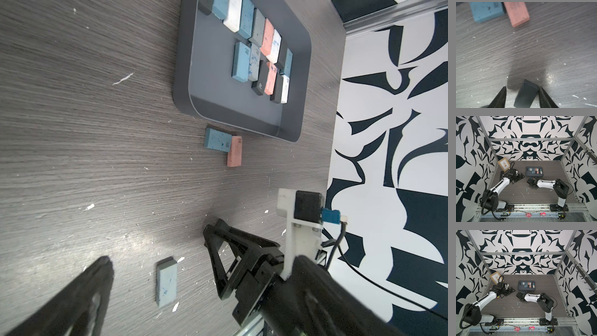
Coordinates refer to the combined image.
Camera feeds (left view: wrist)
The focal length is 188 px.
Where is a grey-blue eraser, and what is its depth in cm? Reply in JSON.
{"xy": [167, 283], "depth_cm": 22.7}
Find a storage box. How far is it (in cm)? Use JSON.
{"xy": [181, 73], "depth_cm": 19.4}
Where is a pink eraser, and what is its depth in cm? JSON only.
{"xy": [235, 150], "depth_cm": 28.4}
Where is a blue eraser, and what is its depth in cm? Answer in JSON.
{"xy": [216, 139], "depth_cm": 25.7}
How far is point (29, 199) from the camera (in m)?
0.14
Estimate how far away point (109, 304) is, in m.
0.19
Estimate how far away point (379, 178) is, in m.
0.59
